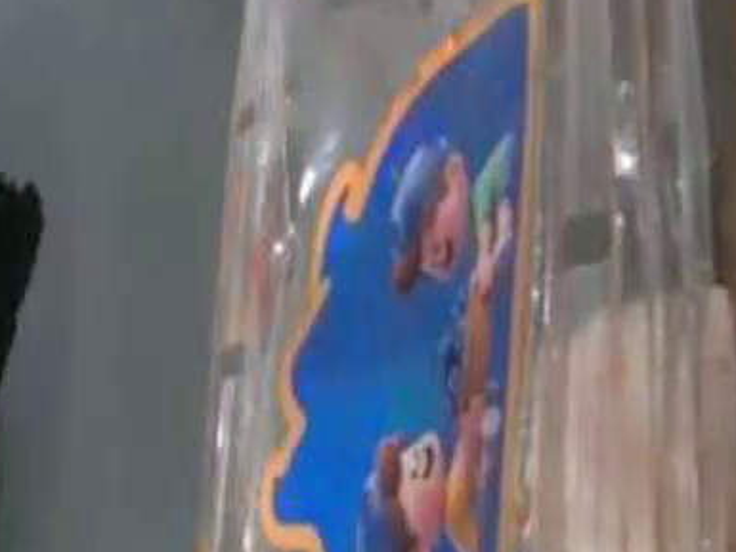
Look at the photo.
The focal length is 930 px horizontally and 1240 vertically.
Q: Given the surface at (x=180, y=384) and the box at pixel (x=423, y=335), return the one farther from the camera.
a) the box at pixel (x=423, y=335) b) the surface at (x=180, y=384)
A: b)
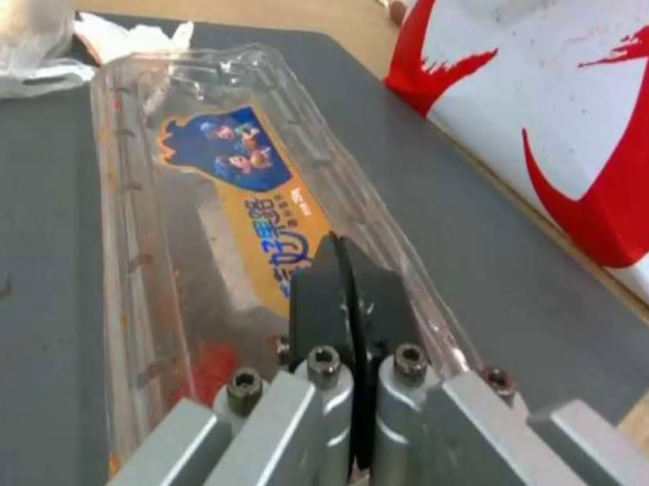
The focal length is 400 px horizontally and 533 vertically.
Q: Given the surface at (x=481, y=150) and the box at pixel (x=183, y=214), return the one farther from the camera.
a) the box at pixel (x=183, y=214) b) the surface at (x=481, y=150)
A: b)
